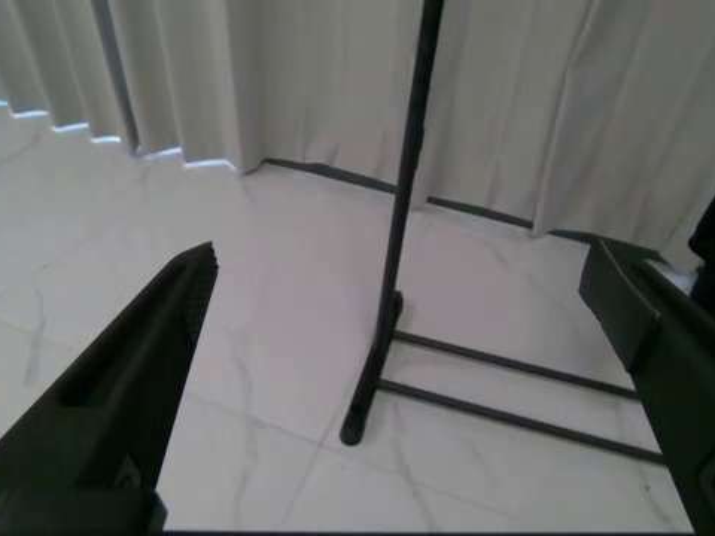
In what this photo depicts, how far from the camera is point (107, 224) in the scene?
1310 millimetres

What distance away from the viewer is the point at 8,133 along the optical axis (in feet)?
5.449

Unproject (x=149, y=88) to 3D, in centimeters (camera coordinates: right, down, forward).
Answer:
(-64.0, -55.4, 148.9)

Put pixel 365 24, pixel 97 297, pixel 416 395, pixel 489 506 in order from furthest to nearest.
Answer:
pixel 365 24 > pixel 97 297 > pixel 416 395 > pixel 489 506

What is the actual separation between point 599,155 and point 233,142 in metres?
1.092

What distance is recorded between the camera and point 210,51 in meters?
1.398

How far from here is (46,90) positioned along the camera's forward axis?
5.305ft

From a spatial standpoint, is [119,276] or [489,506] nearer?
[489,506]

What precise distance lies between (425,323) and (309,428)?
384mm

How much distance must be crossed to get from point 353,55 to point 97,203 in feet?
2.791

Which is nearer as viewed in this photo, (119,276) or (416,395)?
(416,395)

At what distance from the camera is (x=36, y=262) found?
1172 millimetres

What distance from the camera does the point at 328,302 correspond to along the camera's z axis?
1.146m

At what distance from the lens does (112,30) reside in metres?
1.421

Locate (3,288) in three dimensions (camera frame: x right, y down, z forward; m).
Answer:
(-0.806, 0.046, 1.097)

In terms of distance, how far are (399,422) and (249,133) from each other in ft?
3.437

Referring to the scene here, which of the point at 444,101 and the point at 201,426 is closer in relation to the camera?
the point at 201,426

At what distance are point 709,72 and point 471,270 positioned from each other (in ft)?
2.441

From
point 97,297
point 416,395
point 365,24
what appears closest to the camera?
point 416,395

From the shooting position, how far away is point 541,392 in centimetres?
99.0

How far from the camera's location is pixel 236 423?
87.8 centimetres

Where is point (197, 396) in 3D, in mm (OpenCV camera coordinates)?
(-301, 243, 910)

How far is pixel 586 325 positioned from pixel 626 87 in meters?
0.623
